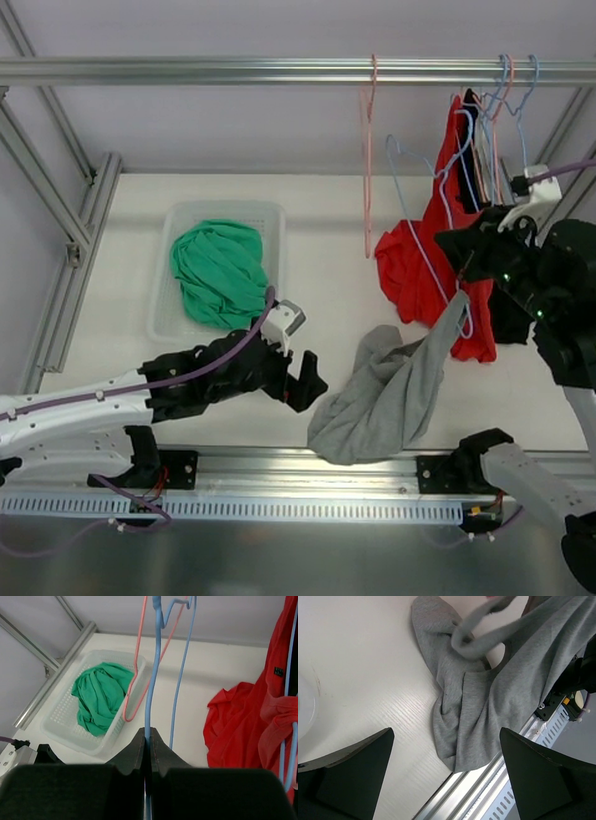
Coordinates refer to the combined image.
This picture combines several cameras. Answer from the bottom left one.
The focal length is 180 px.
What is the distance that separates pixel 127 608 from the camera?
2.450 ft

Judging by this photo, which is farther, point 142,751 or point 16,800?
point 142,751

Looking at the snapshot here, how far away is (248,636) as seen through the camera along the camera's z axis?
0.62 metres

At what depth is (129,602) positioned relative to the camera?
716 mm

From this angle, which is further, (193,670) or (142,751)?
(193,670)

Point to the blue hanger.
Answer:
[151,689]

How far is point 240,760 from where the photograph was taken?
1.371 feet

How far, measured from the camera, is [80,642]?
2.902 feet

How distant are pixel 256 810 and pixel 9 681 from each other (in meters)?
0.90

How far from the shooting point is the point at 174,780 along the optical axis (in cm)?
3.3

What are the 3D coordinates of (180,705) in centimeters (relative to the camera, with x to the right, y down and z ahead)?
(10.2, -0.6, 58.9)

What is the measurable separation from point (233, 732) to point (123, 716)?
30.6cm

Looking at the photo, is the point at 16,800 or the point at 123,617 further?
the point at 123,617

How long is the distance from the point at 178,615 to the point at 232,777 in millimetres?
704

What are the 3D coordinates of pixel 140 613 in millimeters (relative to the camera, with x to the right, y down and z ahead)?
(-33, -381, 737)

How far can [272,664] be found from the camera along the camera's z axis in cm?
29.9

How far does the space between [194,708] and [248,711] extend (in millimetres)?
153

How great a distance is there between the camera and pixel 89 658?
68.6cm
